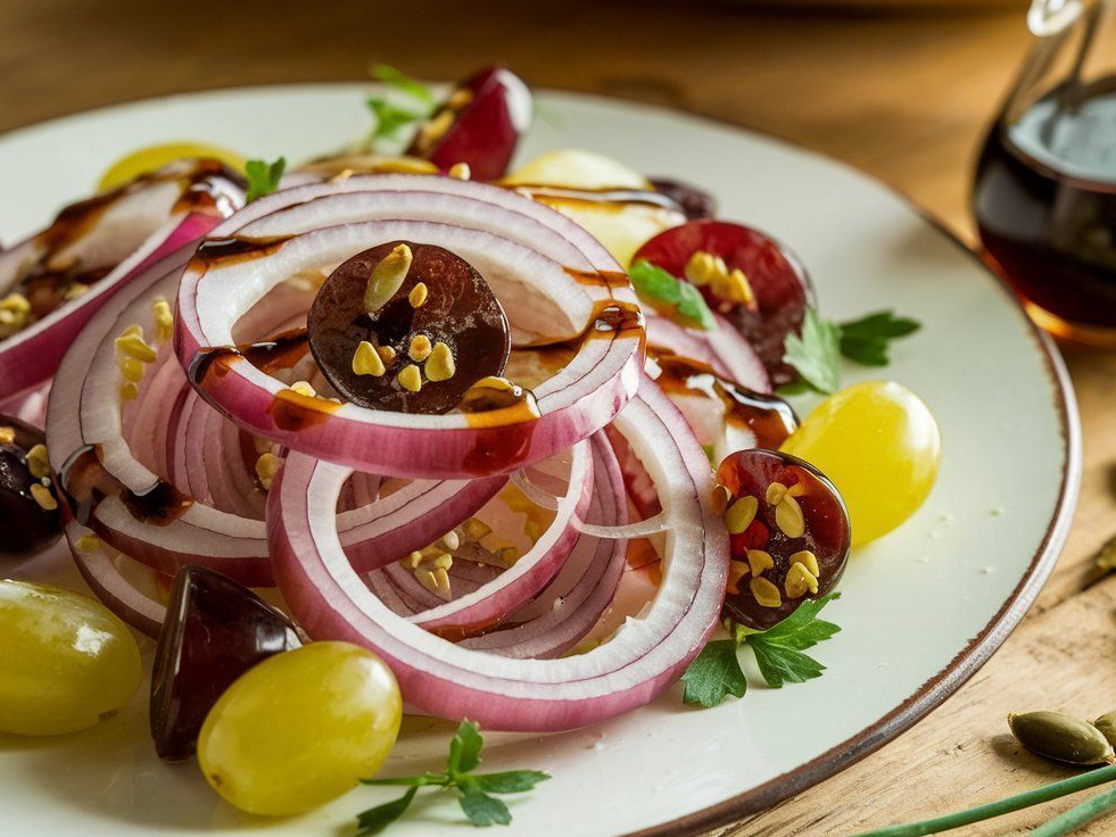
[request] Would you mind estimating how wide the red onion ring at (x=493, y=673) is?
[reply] 2.1 inches
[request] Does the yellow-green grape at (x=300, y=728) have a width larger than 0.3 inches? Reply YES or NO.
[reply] YES
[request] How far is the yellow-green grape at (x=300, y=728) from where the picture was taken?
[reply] 10.4 inches
